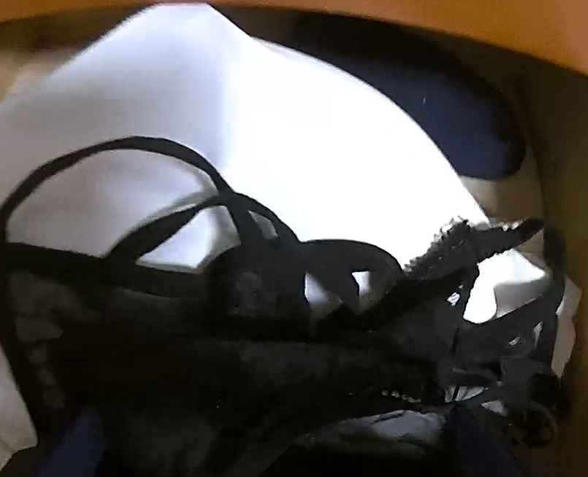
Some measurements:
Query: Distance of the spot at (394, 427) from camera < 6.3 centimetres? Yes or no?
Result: no
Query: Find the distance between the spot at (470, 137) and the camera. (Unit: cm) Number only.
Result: 22.9
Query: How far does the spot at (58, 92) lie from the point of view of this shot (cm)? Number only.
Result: 13.6
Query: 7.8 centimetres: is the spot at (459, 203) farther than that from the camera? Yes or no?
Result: yes
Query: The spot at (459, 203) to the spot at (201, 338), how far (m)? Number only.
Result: 0.095
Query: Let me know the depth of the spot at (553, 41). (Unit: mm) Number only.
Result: 127
